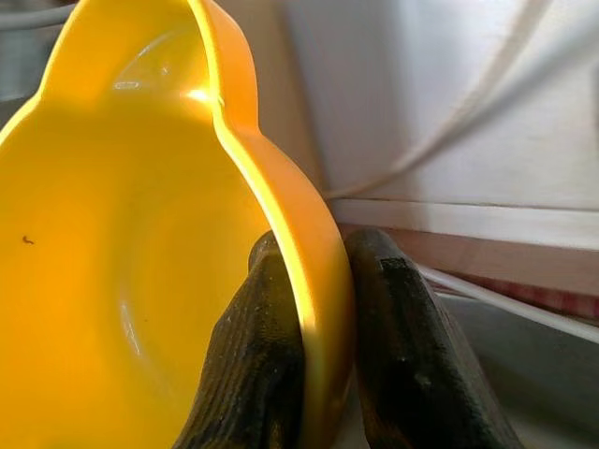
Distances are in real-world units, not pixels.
1. how far apart point <323, 382> and point <398, 300>
1.8 cm
2. the depth at point <222, 273>?
Around 13.8 cm.
3. So how far is point <514, 255> from point <526, 358>?
They're about 9.2 cm apart.
4. Would you say point <35, 247> lies more than 23 cm from where the camera is? Yes or no?
no
